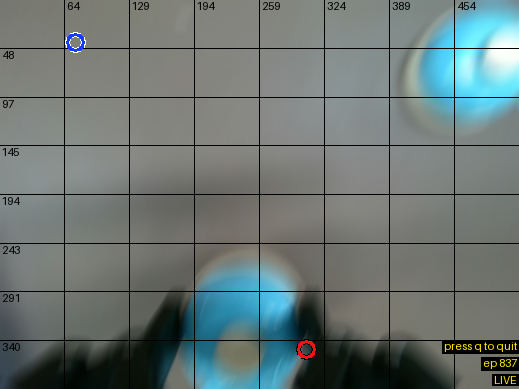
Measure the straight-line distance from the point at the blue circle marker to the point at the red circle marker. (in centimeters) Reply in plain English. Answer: Straight-line distance, the point at the blue circle marker to the point at the red circle marker: 22.6 cm.
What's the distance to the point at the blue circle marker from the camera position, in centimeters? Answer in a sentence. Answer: As far as I can tell, the point at the blue circle marker is 20.1 cm from the camera.
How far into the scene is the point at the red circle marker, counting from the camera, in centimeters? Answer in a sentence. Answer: The scene depth at the point at the red circle marker is 13.2 cm.
